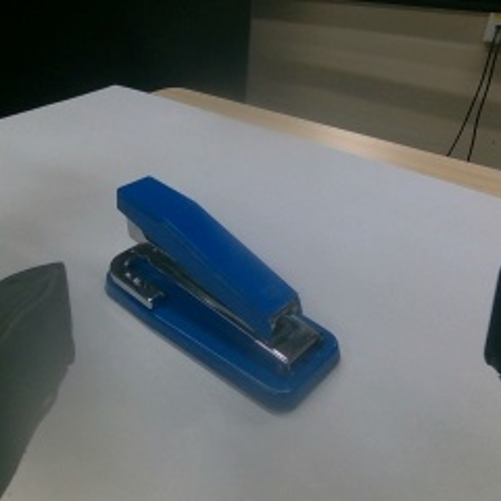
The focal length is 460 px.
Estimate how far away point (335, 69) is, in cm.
147.7
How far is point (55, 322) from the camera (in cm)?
8.6
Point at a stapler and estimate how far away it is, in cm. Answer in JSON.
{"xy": [191, 280], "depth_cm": 23.0}
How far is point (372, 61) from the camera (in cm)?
139.4
